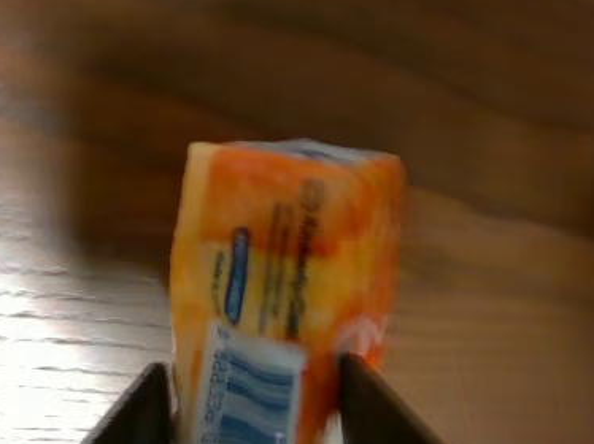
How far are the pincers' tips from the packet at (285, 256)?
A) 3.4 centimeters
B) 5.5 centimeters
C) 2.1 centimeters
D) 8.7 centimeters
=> A) 3.4 centimeters
